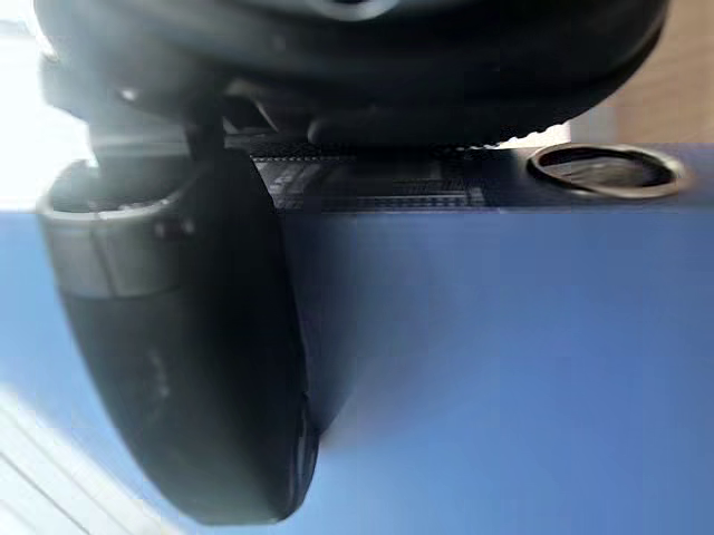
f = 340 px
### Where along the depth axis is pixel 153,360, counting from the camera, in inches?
2.0 inches

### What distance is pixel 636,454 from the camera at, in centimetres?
8.3 centimetres

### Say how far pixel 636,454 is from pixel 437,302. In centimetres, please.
6.7 centimetres

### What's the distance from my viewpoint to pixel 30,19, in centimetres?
4.4 centimetres

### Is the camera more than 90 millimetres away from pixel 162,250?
no

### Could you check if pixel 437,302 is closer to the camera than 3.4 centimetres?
no

